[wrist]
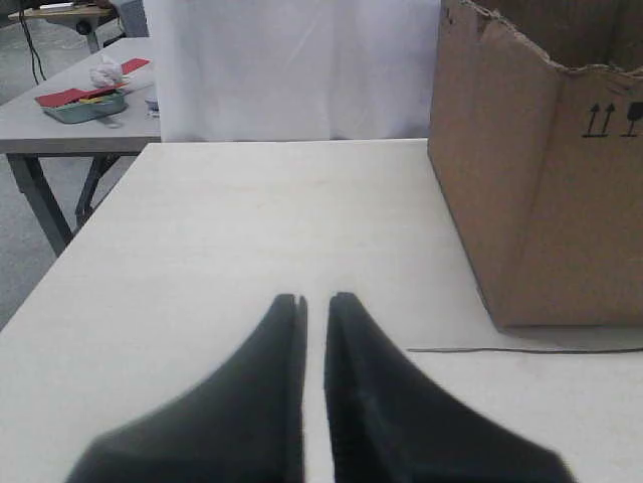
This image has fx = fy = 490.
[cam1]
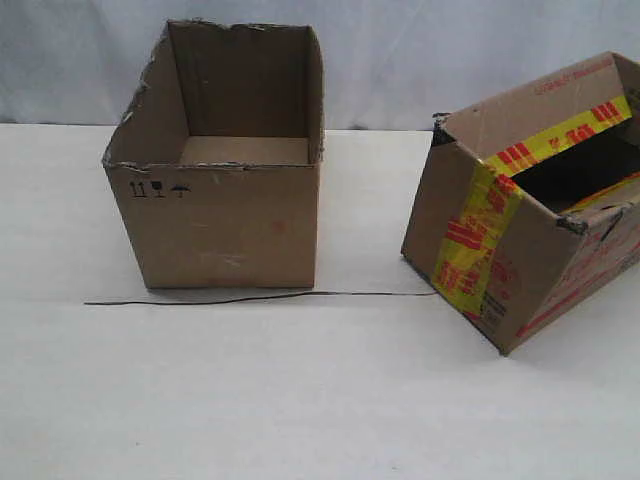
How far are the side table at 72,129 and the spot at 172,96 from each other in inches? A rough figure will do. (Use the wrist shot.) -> 11
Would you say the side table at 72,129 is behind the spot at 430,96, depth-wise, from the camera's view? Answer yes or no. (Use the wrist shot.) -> Yes
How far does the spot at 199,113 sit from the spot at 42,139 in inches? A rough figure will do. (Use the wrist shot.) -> 13
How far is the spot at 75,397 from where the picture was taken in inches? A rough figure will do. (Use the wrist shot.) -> 14
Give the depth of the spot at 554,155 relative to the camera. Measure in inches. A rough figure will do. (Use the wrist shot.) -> 11
